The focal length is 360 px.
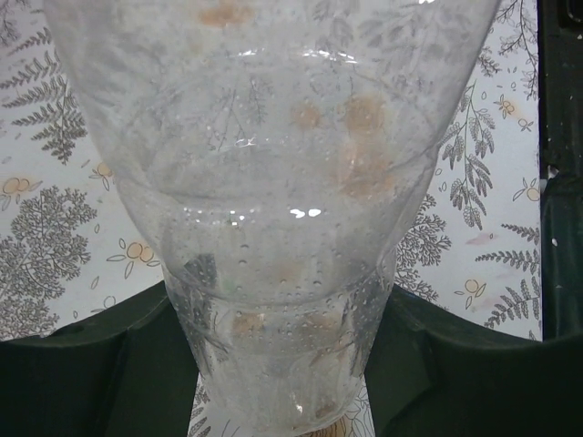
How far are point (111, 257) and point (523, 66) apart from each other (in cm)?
30.2

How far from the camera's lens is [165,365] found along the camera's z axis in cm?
9.4

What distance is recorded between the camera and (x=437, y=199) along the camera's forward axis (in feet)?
0.708

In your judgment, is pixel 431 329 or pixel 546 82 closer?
pixel 431 329

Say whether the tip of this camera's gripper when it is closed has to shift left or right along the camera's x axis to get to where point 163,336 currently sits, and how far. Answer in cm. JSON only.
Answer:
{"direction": "left", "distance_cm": 3.0}

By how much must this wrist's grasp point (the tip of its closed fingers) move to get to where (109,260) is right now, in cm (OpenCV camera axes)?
(-10.0, 0.5, 5.7)

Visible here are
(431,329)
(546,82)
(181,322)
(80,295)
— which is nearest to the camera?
(431,329)

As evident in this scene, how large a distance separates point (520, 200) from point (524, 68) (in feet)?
0.342

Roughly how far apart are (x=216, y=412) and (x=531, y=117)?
264 millimetres

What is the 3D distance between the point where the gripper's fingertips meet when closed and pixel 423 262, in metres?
0.097

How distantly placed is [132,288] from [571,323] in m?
0.244

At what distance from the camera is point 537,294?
0.641ft

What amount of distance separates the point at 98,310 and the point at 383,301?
0.165m

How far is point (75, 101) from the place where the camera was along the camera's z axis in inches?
9.68

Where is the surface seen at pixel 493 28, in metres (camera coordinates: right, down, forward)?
(0.155, -0.143, 0.261)

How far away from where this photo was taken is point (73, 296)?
200mm

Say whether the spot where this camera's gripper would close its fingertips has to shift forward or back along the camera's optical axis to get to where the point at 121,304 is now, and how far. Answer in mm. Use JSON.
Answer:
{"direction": "back", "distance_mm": 56}

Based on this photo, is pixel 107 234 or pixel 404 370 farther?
pixel 107 234

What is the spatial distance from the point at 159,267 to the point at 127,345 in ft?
0.461

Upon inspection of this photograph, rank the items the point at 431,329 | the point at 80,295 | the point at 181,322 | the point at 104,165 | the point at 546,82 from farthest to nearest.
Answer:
1. the point at 546,82
2. the point at 104,165
3. the point at 80,295
4. the point at 181,322
5. the point at 431,329

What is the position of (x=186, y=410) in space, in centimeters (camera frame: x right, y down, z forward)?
(-3.1, 6.0, 11.4)

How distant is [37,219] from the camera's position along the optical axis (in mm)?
216

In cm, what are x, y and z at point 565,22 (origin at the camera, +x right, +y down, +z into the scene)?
(21.1, -15.0, 26.6)

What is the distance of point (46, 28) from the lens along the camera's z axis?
27.0 centimetres

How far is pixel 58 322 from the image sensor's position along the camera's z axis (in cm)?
19.5

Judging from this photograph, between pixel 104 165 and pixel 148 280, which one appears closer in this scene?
pixel 148 280

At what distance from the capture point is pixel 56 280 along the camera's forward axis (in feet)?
0.667
